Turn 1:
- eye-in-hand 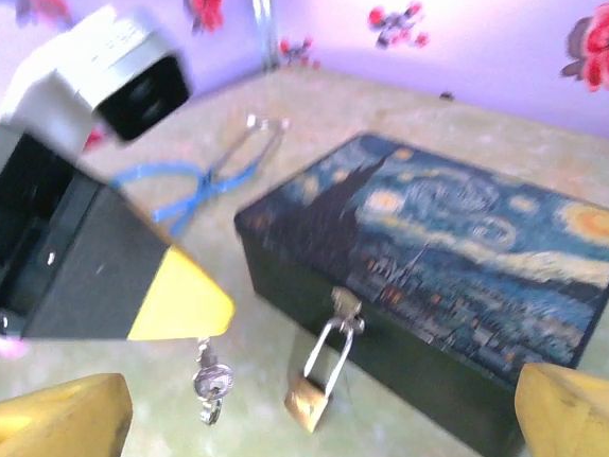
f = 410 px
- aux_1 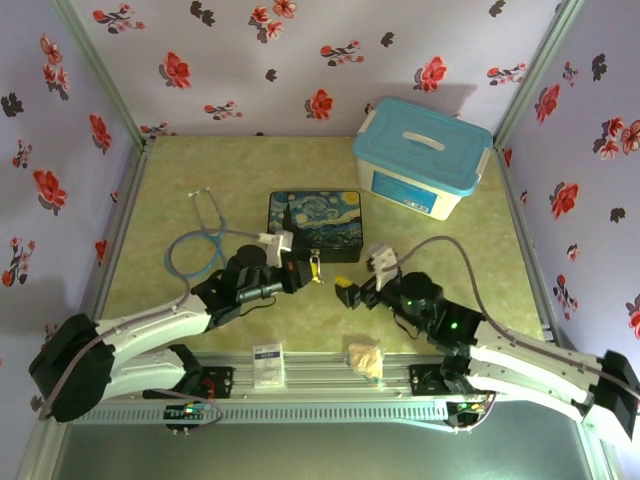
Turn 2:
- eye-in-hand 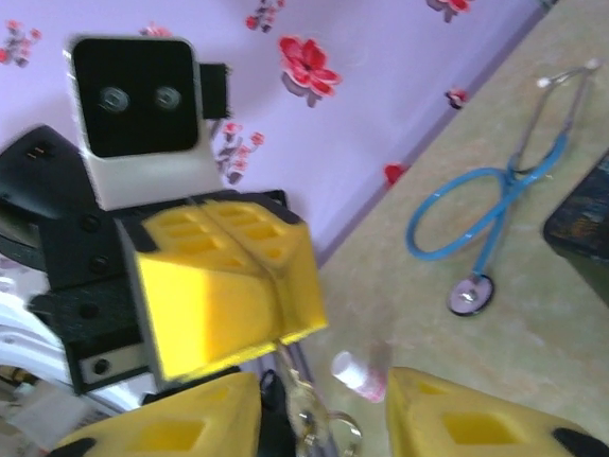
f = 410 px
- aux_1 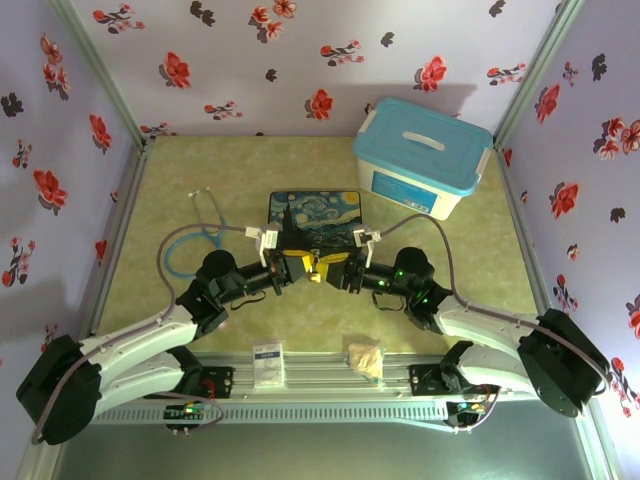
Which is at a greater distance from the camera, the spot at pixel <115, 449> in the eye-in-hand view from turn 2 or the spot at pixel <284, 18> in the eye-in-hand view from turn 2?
The spot at pixel <284, 18> in the eye-in-hand view from turn 2, by depth.
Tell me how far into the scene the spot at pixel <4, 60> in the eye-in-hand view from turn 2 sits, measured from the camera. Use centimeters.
It's about 59.4cm away.
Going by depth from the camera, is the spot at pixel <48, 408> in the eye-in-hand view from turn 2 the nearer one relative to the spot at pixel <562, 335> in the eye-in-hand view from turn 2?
No
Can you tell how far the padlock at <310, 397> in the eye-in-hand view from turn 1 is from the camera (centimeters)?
Maybe 27.4cm.
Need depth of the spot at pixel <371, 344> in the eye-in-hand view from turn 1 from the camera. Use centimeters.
Maybe 27.2cm.
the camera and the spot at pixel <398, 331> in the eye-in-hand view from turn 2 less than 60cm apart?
Yes
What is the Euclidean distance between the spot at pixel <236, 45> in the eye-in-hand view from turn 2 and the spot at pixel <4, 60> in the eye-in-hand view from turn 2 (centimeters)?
32.9cm or so.
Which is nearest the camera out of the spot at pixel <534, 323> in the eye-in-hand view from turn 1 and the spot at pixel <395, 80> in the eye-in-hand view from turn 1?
The spot at pixel <534, 323> in the eye-in-hand view from turn 1 is closest.
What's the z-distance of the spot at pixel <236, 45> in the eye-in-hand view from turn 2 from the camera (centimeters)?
It's about 65.3cm away.
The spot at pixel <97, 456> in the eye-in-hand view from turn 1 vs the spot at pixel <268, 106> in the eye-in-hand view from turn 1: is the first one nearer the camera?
Yes
